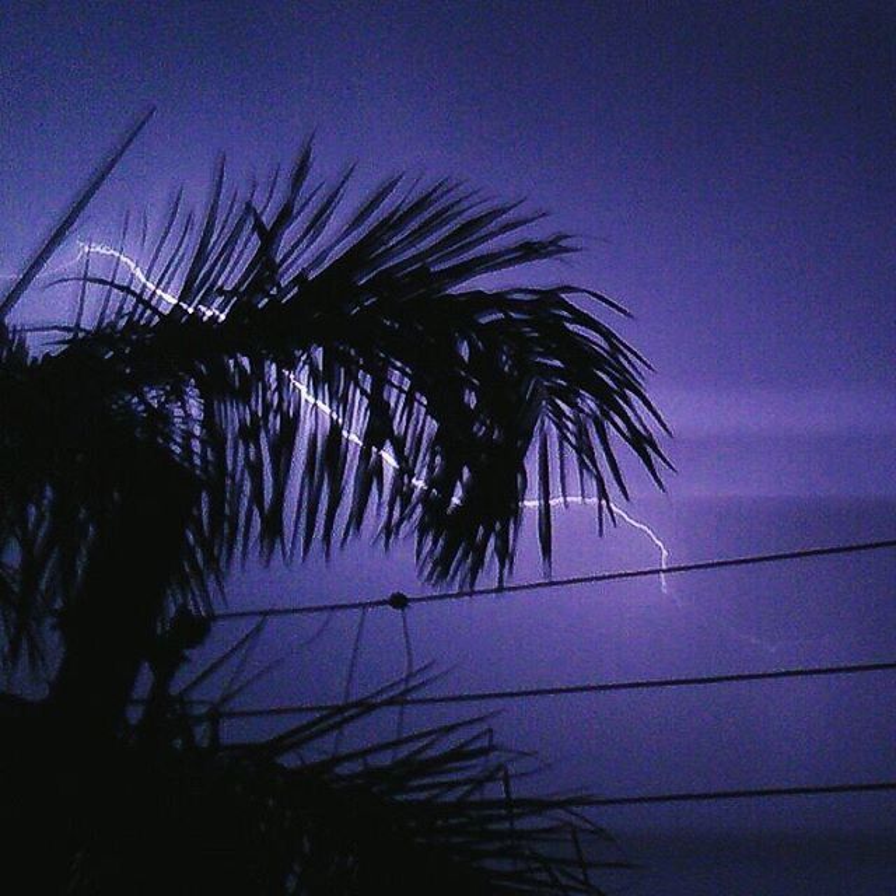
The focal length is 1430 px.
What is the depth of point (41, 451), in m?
4.634
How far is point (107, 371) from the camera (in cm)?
494.6
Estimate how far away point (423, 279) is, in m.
5.259
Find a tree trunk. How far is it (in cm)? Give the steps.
Pixel: (122, 598)
Edges: (74, 738), (167, 458)
Size in the image = √((167 - 74)² + (738 - 458)²) = 295 px
Real size ≈ 100.0 cm
Distance = focal length · real size / size in the image = 1430 · 100.0 / 295 = 484.7 cm
